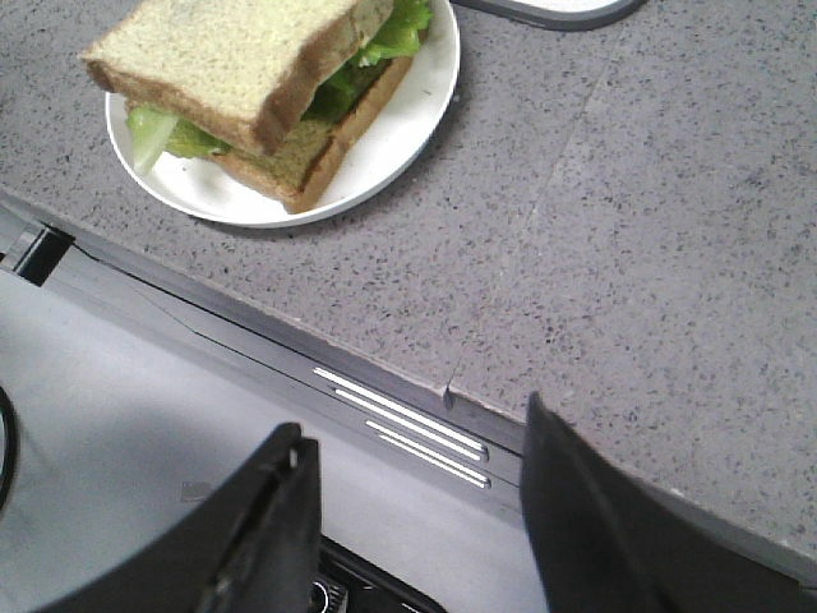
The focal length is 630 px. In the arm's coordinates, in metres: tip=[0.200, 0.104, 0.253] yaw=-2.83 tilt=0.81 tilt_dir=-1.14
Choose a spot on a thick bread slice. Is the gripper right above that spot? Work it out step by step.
Thick bread slice: pixel (239, 67)
Going straight down, the gripper lands at: (469, 532)
Error right in the picture ≈ -0.078 m
Error up in the picture ≈ 0.175 m
Picture right, in the arm's axes = (cos(yaw), sin(yaw)) = (cos(-2.83), sin(-2.83)) = (-0.952, -0.307)
Picture up, in the arm's axes = (-sin(yaw), cos(yaw)) = (0.307, -0.952)
Move = error right · picture right + error up · picture up = -0.078 · (-0.952, -0.307) + 0.175 · (0.307, -0.952) = (0.128, -0.143) m
New position = tip + move = (0.200, 0.104) + (0.128, -0.143) = (0.328, -0.039) m
Length of the move = √(0.128² + (-0.143)²) = 0.192 m
Lined up (within 0.02 m)? 0.192 ≥ 0.02, so no
